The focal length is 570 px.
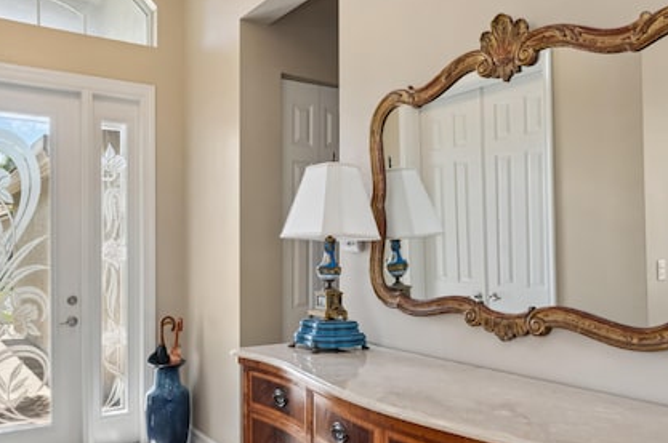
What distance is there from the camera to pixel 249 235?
314 centimetres

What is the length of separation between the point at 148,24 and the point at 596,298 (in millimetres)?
3274

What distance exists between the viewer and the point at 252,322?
3.11 meters

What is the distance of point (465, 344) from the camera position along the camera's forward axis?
74.1 inches

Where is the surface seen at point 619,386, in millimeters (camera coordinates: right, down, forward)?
(720, 420, 1481)

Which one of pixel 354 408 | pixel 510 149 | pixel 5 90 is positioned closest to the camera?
pixel 354 408

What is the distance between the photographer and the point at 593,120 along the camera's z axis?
1588mm

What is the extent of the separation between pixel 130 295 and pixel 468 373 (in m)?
2.47

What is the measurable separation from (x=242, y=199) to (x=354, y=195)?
1184 millimetres

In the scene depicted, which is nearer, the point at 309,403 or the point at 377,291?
the point at 309,403

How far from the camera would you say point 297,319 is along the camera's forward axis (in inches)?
130

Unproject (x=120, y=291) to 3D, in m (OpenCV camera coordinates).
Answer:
(-1.34, 0.44, 3.52)

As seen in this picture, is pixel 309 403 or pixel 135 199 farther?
pixel 135 199

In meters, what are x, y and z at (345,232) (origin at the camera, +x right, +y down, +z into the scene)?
(0.04, 0.04, 2.02)

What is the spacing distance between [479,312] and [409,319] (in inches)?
13.4

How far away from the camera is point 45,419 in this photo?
3.24m

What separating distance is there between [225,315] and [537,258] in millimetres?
1994

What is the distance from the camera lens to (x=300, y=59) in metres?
3.43

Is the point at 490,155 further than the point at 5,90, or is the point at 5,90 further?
the point at 5,90

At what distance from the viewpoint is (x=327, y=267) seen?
2172 mm

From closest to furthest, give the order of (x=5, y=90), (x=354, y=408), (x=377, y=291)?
(x=354, y=408), (x=377, y=291), (x=5, y=90)

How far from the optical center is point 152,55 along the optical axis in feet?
12.1

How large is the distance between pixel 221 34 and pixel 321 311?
1.96 m
